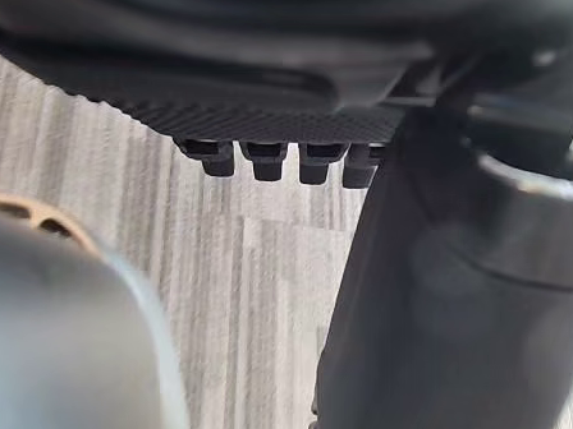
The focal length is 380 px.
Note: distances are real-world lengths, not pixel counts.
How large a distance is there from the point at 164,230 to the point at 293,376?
12.08 inches

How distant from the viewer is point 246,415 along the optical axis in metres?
0.560

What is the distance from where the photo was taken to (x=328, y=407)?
0.224ft

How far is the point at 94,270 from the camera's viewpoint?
87 mm

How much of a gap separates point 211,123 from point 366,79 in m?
0.035

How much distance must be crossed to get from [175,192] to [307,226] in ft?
0.753

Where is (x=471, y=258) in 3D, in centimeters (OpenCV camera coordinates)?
(2.4, 0.6, 4.8)

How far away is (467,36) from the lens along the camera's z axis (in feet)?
0.156

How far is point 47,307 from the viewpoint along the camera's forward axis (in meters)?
0.069

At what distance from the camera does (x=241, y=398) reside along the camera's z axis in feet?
1.848

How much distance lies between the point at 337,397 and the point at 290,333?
574mm

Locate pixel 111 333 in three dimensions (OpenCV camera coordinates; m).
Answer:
(-0.041, 0.028, 0.090)

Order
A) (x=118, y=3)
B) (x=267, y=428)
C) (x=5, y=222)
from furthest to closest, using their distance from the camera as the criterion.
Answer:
(x=267, y=428), (x=5, y=222), (x=118, y=3)

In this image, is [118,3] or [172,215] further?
[172,215]

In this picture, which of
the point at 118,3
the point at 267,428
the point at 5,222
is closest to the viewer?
the point at 118,3

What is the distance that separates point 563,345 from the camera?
1.86 inches

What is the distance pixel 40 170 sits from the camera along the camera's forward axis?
0.545 m

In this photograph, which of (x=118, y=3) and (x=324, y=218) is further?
(x=324, y=218)

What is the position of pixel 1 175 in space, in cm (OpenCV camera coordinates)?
(-38.3, -5.2, 52.7)

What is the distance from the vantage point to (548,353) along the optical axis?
0.155 ft

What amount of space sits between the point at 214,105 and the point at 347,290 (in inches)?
1.55

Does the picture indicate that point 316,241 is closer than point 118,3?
No

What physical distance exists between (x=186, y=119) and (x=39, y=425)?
5.6 cm
